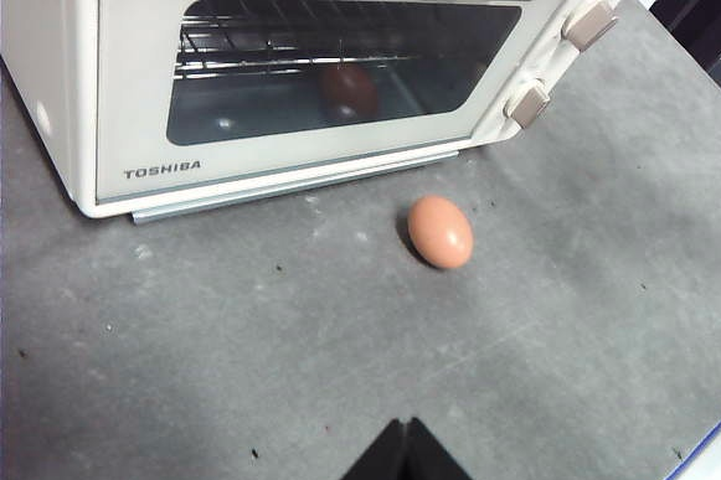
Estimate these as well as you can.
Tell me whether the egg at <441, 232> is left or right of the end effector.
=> Right
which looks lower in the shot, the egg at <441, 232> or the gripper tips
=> The gripper tips
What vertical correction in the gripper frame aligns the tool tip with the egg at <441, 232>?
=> 2.7 cm down
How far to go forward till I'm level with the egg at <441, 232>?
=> ~29.5 cm
